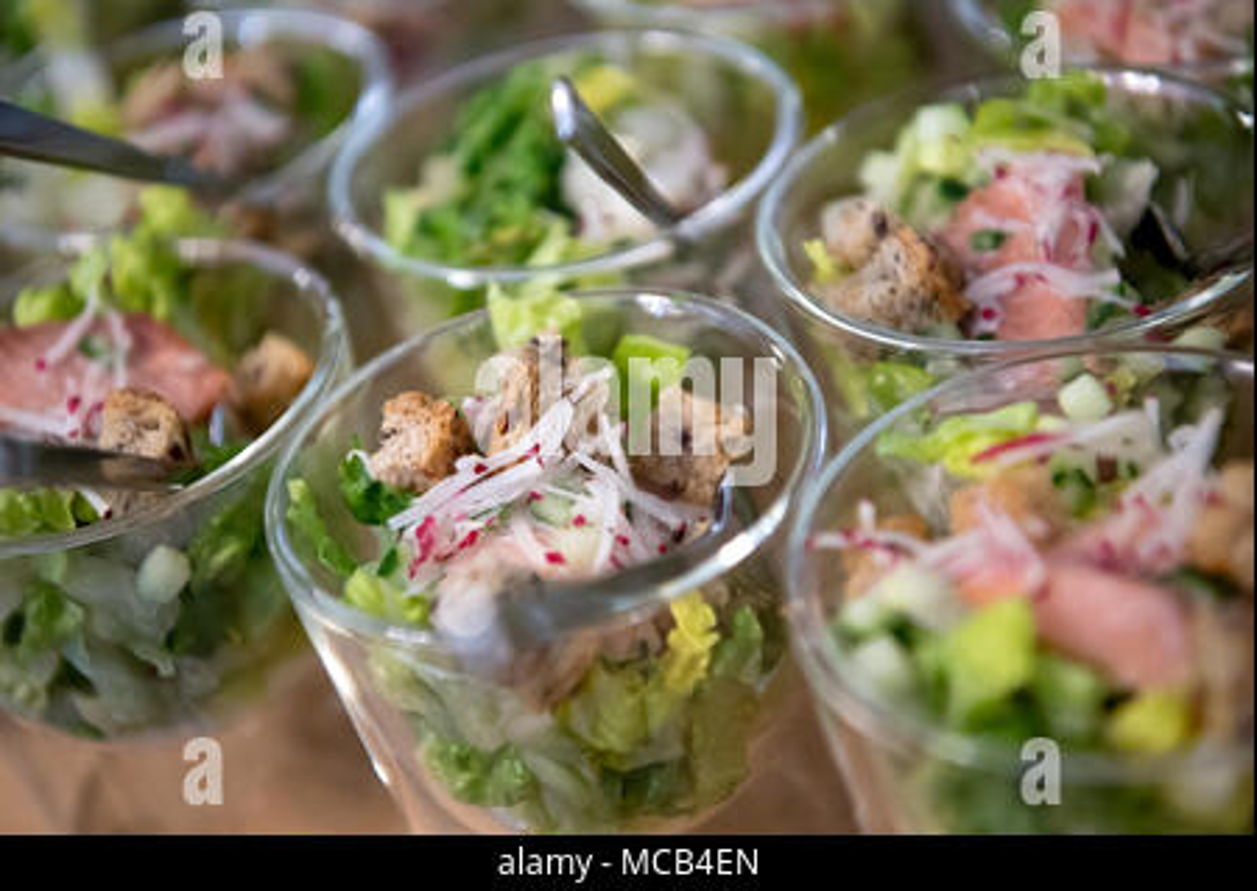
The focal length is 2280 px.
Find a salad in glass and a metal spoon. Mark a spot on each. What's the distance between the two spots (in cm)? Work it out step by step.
Salad in glass: pixel (554, 560), depth: about 32.0 cm
Metal spoon: pixel (571, 604), depth: about 30.7 cm
Difference in the image plane: about 0.6 cm
Depth difference = 32.0 - 30.7 = 1.3 cm
Straight-line distance = sqrt(difference in the image plane^2 + depth difference^2) = sqrt(0.6^2 + 1.3^2) = 1.4 cm
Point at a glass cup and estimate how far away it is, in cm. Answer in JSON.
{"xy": [487, 710], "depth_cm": 31.3}
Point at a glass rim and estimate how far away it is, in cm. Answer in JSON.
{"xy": [652, 573], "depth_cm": 30.9}
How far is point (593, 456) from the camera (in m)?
0.337
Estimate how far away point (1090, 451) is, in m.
0.304
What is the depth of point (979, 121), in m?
0.387
